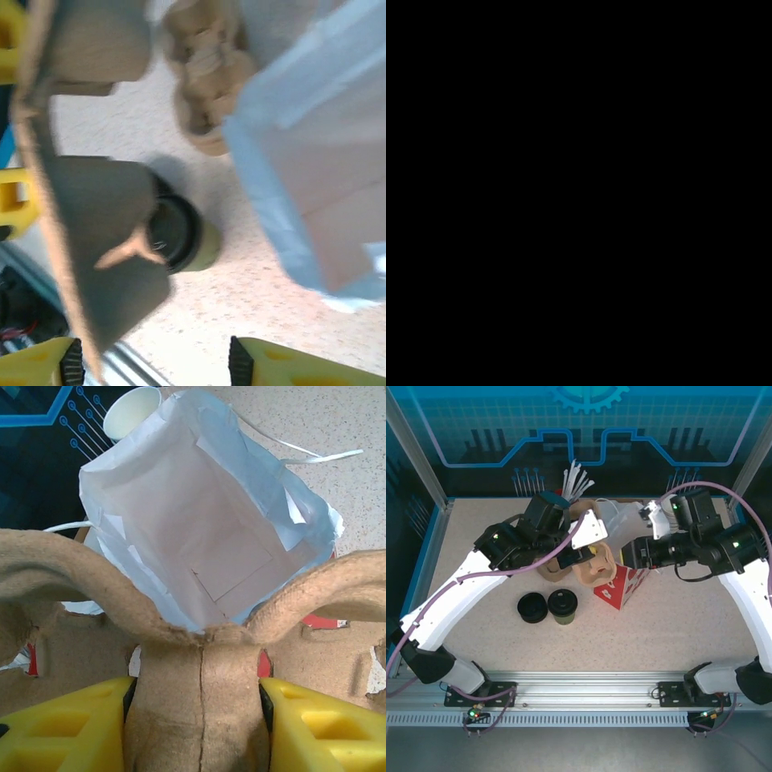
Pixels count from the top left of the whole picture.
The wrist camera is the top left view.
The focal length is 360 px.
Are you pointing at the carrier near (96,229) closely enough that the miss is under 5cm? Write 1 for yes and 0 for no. 1
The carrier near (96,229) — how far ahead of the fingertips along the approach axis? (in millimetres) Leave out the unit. 37
